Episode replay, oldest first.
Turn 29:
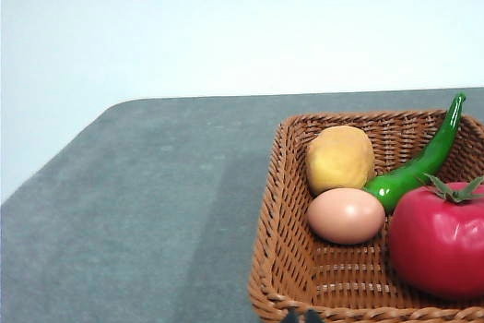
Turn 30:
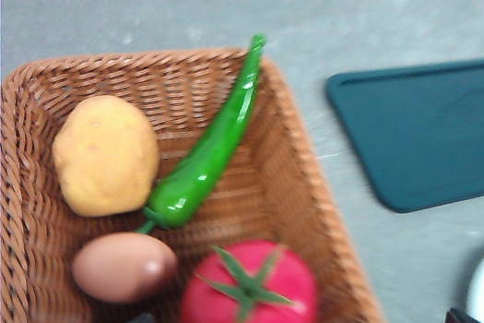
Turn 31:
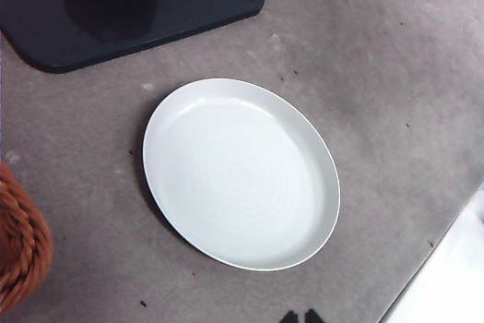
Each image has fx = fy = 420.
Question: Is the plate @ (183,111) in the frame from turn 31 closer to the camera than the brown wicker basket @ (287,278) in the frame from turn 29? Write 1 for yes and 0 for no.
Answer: 0

